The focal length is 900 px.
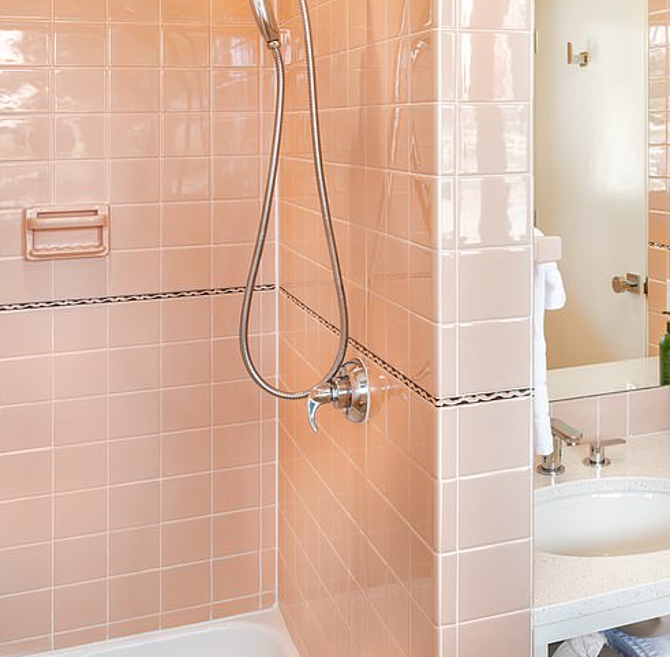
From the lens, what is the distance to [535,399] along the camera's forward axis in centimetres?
142

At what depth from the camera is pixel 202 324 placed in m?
2.23

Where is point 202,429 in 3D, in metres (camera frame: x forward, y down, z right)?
(2.27, 0.25, -0.33)

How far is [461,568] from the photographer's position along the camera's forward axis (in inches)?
52.6

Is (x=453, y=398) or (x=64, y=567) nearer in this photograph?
(x=453, y=398)

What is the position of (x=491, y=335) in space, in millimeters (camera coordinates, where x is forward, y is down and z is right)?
(1305, 10, 230)

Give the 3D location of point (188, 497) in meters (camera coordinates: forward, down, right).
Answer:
(2.29, 0.43, -0.37)

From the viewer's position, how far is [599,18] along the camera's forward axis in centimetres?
190

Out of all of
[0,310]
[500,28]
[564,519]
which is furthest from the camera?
[0,310]

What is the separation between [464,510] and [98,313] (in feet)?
3.78

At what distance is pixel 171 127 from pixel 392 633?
49.7 inches

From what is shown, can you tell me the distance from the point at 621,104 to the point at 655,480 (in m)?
0.81

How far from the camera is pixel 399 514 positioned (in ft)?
4.83

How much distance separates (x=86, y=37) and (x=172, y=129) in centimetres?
28

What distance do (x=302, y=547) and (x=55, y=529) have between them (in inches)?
23.6

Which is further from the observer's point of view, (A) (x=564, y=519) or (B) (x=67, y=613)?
(B) (x=67, y=613)

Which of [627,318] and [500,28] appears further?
[627,318]

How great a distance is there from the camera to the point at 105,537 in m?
2.23

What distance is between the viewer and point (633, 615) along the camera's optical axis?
1407mm

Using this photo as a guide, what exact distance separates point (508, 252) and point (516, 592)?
0.52 meters

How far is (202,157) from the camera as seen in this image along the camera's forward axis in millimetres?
2169

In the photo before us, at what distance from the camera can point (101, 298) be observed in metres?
2.14

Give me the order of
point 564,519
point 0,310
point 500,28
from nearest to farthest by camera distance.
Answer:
point 500,28, point 564,519, point 0,310
